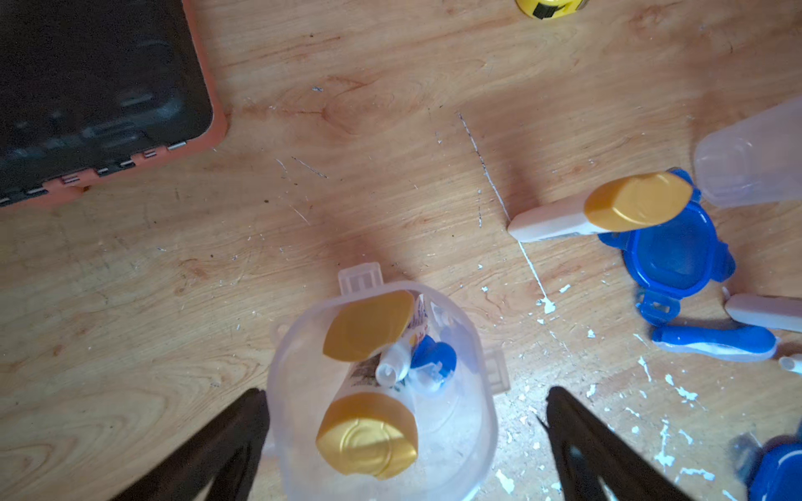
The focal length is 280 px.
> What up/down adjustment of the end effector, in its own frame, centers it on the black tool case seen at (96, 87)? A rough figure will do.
The gripper should go 9 cm up.
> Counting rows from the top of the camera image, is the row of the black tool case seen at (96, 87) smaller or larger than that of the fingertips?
The row number is smaller for the black tool case seen at (96, 87).
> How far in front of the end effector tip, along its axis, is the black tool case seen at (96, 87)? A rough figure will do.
13 cm from the fingertips.
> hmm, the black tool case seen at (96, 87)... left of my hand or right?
Easy: left.
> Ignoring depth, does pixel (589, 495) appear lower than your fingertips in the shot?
Yes.
